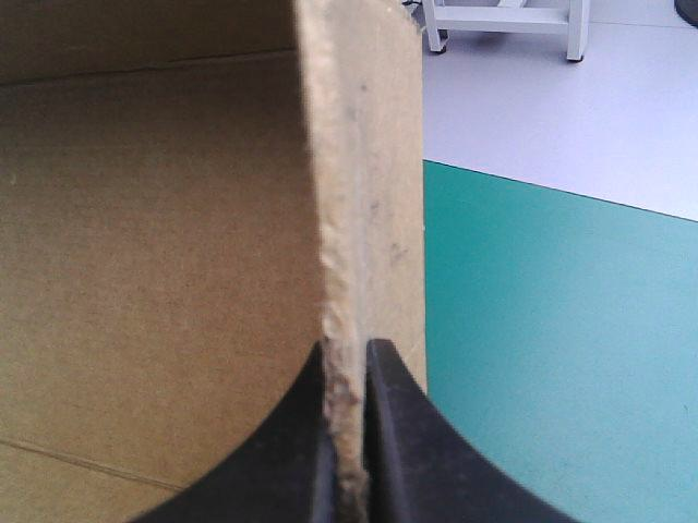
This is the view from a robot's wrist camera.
(1) How much distance separates the camera from point [524, 40]?
Solution: 226 cm from the camera.
(2) Check whether the distance from the camera to point [433, 44] is below 500 cm. Reply YES or NO.
Solution: YES
(3) Which lies at a shorter distance from the camera: point [462, 85] or point [663, 149]?
Solution: Going with point [663, 149].
